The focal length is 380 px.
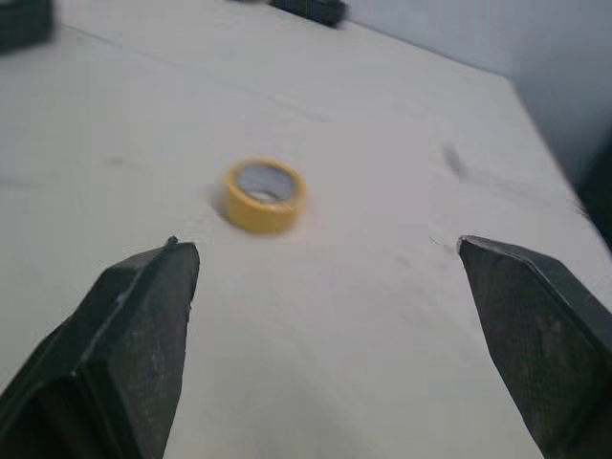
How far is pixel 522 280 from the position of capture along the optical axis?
0.072m

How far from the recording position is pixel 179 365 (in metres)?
0.082

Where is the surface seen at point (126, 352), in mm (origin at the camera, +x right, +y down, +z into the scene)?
(-28, 19, 58)

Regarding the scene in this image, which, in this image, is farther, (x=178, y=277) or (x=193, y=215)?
(x=193, y=215)

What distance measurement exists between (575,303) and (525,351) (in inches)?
0.58

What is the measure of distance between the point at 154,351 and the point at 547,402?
0.232 ft

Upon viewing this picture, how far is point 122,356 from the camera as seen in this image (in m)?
0.057

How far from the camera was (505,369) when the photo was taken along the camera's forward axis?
7.7 cm

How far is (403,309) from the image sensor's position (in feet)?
0.582

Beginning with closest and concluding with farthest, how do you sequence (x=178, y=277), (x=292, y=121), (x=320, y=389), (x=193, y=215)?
(x=178, y=277)
(x=320, y=389)
(x=193, y=215)
(x=292, y=121)

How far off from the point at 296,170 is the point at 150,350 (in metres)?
0.198

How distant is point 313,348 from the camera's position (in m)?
0.144

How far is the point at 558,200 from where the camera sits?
331mm

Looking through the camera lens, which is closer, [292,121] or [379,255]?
[379,255]

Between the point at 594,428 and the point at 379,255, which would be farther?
the point at 379,255

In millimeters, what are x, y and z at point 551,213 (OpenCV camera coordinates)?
(205, -16, 308)

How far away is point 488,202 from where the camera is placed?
0.294 m

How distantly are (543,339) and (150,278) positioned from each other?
0.236ft

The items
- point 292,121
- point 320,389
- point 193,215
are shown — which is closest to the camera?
point 320,389

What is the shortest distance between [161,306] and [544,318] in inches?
2.77

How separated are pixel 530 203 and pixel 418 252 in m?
0.158

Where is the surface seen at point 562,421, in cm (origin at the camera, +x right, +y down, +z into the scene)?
(4.3, 3.2, 6.2)

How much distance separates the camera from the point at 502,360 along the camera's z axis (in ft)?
0.258
